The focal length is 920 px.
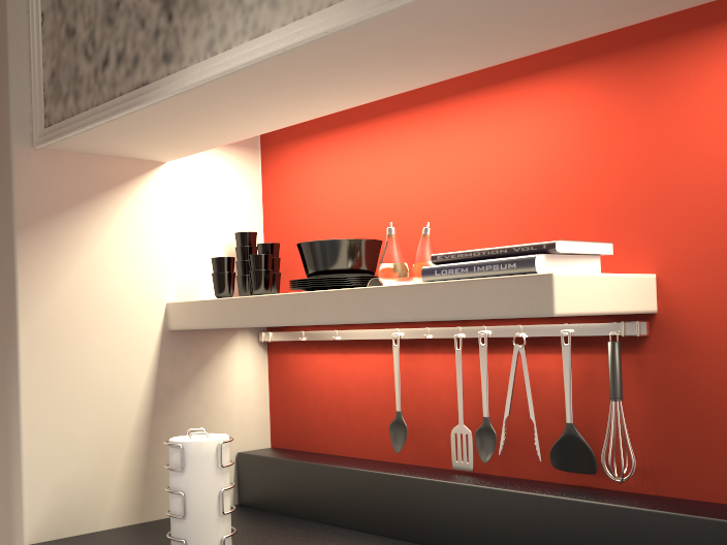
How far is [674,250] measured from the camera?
195 centimetres

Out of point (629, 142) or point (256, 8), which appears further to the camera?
point (629, 142)

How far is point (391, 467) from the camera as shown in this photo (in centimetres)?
246

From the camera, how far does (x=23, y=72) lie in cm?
246

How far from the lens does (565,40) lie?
171 centimetres

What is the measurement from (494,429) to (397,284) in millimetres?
434

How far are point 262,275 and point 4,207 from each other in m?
0.72

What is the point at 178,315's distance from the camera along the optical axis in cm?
266

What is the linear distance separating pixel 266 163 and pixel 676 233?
1.44 m

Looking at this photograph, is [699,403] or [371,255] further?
[371,255]

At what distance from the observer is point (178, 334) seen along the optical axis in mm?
2730

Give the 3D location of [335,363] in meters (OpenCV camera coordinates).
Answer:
(-0.08, 0.27, 2.72)

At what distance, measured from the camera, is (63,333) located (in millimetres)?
2481

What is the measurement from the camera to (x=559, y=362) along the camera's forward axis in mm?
2149

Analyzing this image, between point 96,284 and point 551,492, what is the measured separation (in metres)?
1.36

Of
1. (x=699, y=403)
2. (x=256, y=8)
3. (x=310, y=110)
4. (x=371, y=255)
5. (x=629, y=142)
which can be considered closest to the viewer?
(x=256, y=8)

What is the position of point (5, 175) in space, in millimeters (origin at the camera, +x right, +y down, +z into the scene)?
(-964, -260, 2450)

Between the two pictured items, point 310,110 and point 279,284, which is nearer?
point 310,110

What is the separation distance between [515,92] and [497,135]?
113mm

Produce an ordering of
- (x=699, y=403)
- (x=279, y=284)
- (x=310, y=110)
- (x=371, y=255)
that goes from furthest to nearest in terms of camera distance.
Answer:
(x=279, y=284), (x=371, y=255), (x=310, y=110), (x=699, y=403)

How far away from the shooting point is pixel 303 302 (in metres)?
2.25

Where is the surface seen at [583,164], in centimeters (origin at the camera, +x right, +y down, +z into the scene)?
(50, -24, 211)

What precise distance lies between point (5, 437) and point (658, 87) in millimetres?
1867
